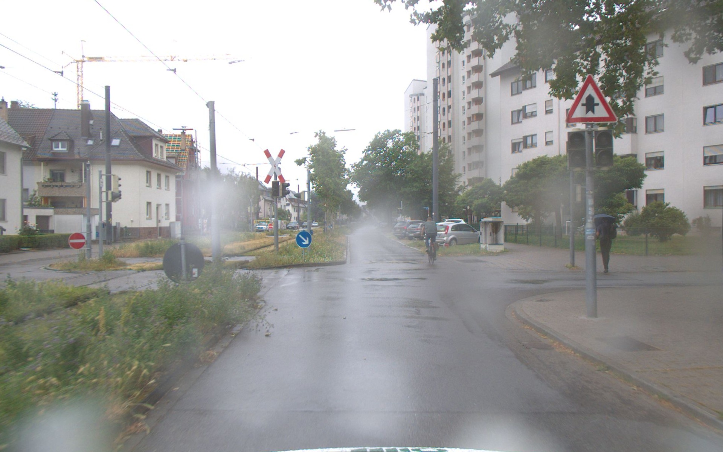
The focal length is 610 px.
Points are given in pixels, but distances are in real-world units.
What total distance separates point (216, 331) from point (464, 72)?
5.42 meters

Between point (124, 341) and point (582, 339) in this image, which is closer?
point (124, 341)

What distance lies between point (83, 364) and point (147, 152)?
55.8 m

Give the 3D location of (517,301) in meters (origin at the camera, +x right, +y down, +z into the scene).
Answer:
(3.01, 1.51, 12.18)

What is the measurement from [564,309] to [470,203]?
55.4m

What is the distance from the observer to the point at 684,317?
30.8ft

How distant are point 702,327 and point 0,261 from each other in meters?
29.4

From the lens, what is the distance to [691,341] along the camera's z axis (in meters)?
7.63

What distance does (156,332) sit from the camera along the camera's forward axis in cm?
554

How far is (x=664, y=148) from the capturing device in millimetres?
46469

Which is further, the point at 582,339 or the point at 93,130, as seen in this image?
the point at 93,130

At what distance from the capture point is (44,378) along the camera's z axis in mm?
4334

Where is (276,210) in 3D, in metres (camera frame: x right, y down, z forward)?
(-3.31, -0.40, 22.16)

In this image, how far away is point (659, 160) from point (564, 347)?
146 ft

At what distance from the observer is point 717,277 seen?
55.9 feet

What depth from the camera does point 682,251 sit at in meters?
25.2

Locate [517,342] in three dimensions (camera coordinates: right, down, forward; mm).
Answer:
(2028, 1540, 8194)

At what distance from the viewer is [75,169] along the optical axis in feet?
177

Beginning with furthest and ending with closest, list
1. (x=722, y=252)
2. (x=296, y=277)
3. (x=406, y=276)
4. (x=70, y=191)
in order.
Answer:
(x=70, y=191), (x=722, y=252), (x=296, y=277), (x=406, y=276)

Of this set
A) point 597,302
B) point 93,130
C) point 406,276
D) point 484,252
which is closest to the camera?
point 597,302

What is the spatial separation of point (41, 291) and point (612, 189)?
91.5 feet

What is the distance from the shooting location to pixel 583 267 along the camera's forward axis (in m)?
21.4

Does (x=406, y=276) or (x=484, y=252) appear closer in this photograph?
(x=406, y=276)
